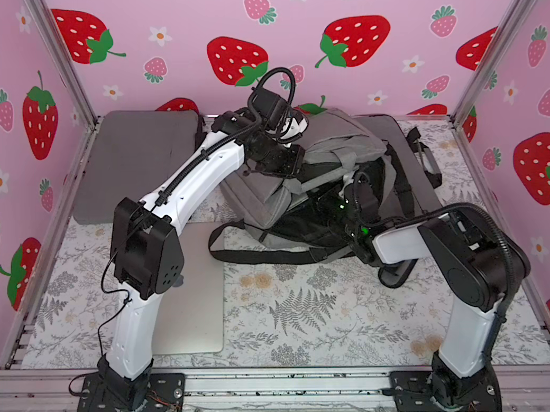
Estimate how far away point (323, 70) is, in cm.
114.8
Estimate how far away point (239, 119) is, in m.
0.650
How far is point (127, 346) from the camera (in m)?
0.612
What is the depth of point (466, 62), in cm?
112.7
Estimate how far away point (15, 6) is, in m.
0.908
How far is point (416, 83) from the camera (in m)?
1.175
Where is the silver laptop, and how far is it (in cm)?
(191, 321), 86.8 cm
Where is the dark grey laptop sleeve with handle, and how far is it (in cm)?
(408, 187), 94.7 cm
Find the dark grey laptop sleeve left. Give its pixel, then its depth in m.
(132, 150), 1.201 m
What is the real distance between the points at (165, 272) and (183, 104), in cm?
79.4
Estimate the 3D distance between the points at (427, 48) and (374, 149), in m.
0.422
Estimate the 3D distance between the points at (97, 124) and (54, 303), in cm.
58.1
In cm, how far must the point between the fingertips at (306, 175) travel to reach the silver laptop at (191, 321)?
42.0
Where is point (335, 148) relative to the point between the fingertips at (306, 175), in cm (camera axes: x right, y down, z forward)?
6.1, -5.8, -0.9
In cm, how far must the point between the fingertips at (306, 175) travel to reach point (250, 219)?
16.2
